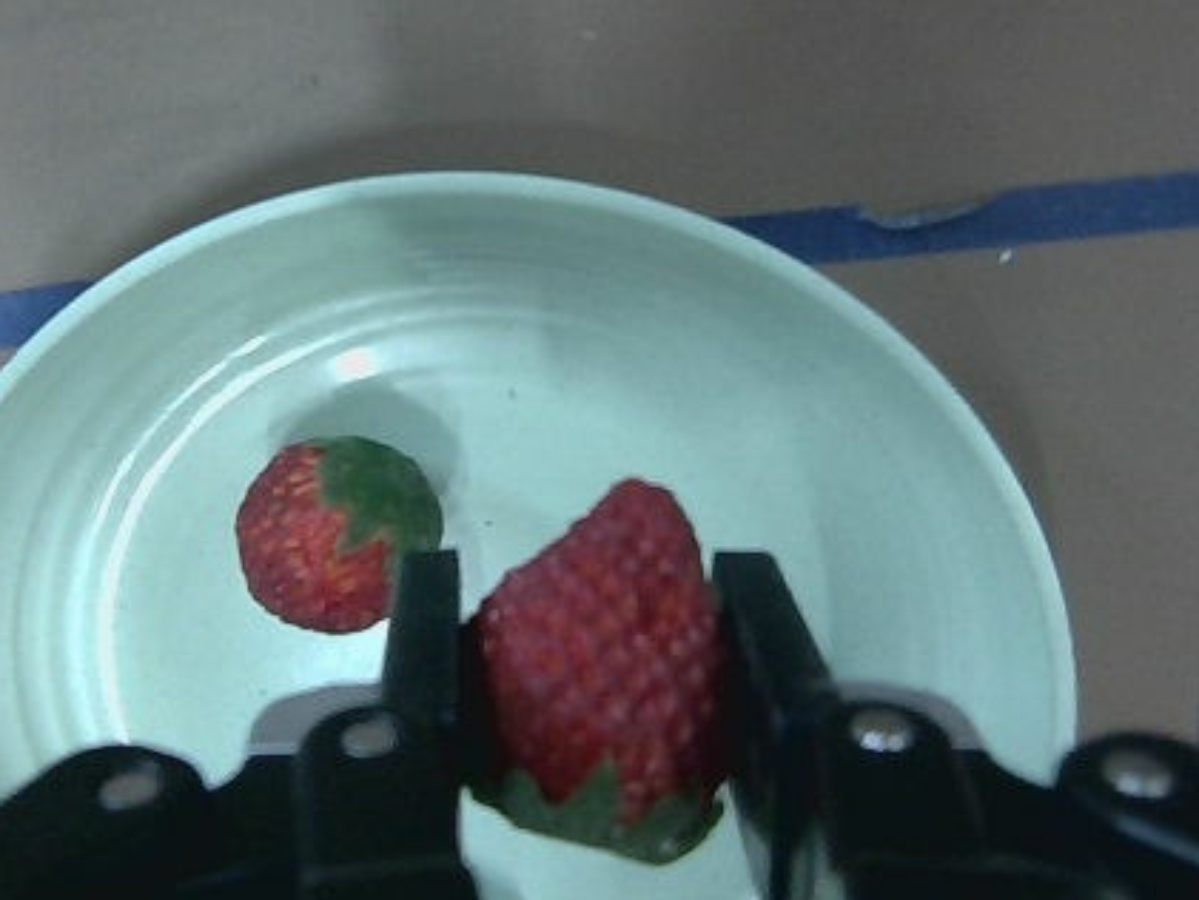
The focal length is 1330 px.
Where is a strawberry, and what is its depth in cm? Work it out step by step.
Location: (331, 514)
Edge pixels: (271, 612), (392, 450)
Size in pixels = √((392 - 271)² + (612 - 450)²) = 202 px
True size ≈ 3.1 cm
Distance from the camera = focal length × true size / size in pixels = 1330 × 3.1 / 202 = 20.4 cm
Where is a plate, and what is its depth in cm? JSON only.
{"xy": [551, 340], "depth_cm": 21.8}
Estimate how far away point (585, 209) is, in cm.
19.4
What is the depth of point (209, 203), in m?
0.219
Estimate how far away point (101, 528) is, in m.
0.228
